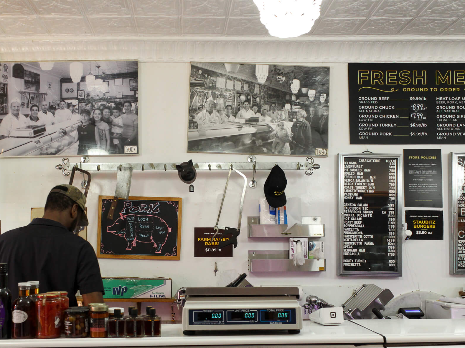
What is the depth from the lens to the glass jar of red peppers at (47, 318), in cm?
153.0
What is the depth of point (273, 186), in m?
3.816
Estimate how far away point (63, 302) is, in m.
1.608
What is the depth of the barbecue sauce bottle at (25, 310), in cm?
152.0
